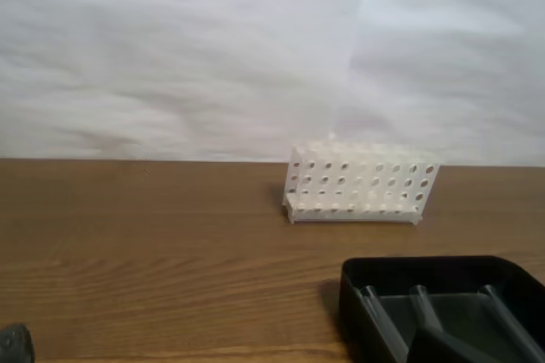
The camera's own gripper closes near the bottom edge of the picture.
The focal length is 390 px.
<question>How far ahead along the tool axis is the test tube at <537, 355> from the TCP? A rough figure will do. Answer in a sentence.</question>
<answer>The gripper's remaining advance to be level with the test tube at <537, 355> is 0.17 meters.</answer>
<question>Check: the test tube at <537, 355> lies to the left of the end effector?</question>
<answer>no</answer>
